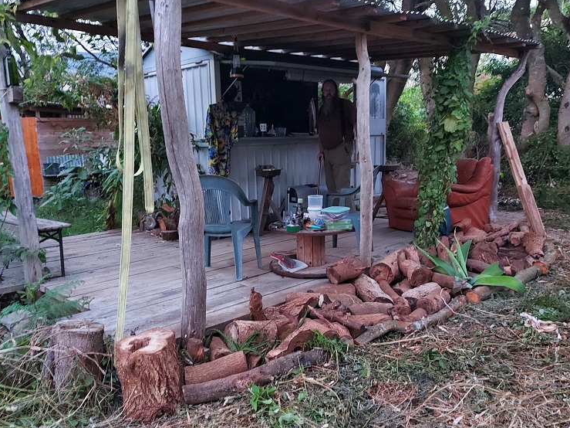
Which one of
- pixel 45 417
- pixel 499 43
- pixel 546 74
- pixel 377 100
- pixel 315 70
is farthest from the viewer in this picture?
pixel 546 74

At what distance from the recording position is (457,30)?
15.8ft

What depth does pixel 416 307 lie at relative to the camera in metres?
3.78

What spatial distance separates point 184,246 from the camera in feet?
9.43

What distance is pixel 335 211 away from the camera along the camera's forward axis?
457 centimetres

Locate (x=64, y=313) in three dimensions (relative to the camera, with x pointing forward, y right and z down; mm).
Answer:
(3261, -1521, 683)

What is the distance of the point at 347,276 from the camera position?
13.7 feet

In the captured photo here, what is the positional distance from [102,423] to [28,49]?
102 inches

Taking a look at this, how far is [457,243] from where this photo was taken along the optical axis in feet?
15.3

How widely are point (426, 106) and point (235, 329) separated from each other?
27.5 ft

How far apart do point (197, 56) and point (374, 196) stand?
147 inches

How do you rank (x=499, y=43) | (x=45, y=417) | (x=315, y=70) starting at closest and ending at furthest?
1. (x=45, y=417)
2. (x=499, y=43)
3. (x=315, y=70)

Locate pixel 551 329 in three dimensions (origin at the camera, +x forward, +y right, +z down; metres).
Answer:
(3.31, 1.81, 0.79)

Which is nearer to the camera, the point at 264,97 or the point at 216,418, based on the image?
the point at 216,418

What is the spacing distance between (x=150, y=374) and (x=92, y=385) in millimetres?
394

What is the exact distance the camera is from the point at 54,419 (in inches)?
95.8

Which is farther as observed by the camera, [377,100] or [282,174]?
[377,100]

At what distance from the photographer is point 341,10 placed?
3861 millimetres

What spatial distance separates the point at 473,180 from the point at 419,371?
12.1ft

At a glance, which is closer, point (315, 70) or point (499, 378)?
point (499, 378)

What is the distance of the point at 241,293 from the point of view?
3972 millimetres

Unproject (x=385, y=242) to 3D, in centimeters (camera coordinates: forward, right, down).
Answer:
(576, 120, 35)

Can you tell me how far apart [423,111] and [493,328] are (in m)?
14.3
